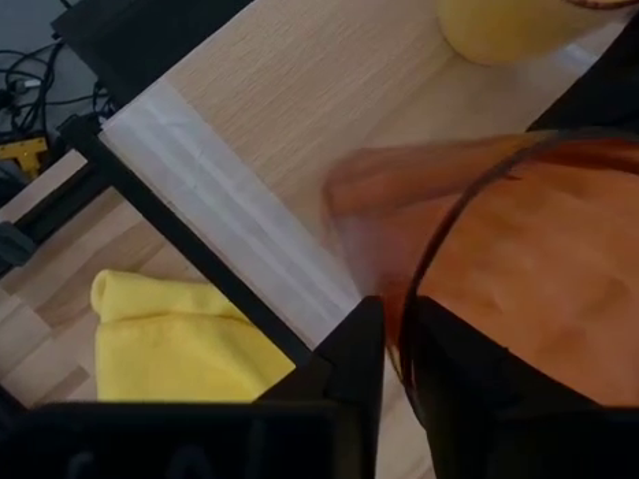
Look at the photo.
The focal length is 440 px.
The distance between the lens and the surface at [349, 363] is 7.0 cm.
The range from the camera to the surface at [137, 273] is 39.0 cm.
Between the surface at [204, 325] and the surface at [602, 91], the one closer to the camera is the surface at [602, 91].
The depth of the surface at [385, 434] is 40.6 cm.
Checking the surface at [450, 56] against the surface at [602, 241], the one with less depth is the surface at [602, 241].
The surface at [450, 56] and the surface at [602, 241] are 16.4 cm apart.
